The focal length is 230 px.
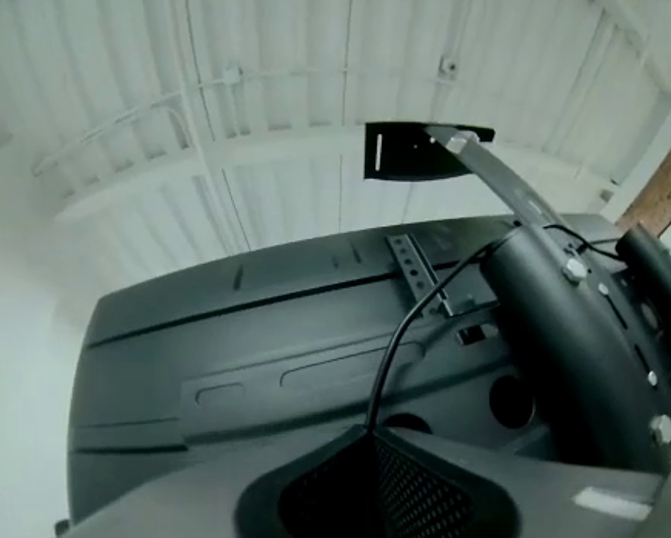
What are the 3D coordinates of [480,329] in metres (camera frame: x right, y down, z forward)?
(0.088, 0.034, 0.120)

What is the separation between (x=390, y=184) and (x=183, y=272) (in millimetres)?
1642

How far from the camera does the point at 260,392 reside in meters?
0.109

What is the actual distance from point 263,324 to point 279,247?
143mm

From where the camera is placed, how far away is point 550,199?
6.714 feet

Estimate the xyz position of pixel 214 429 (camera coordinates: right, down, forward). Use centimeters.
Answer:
(-6.5, 7.9, 9.6)

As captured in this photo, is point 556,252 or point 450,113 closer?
point 556,252

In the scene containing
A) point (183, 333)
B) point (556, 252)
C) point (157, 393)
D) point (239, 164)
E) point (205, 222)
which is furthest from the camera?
point (205, 222)

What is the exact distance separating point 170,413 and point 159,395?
2.7 cm

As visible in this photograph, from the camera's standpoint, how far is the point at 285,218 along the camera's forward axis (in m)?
1.752

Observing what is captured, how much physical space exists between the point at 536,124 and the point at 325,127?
1.693 metres

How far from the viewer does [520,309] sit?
0.322 ft

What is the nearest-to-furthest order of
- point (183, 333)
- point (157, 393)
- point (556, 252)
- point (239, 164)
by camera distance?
point (556, 252) < point (157, 393) < point (183, 333) < point (239, 164)

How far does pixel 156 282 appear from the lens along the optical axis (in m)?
0.324

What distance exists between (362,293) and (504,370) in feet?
0.535

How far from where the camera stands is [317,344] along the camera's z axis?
0.208m

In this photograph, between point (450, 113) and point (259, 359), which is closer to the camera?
point (259, 359)

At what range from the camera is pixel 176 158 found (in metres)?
1.158

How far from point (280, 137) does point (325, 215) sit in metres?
0.692

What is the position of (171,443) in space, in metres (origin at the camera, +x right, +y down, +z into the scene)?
(-0.155, 0.147, 0.153)

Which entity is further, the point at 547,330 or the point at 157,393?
the point at 157,393

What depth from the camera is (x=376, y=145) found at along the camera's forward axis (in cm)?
38.0

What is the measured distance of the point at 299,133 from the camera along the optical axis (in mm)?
1264
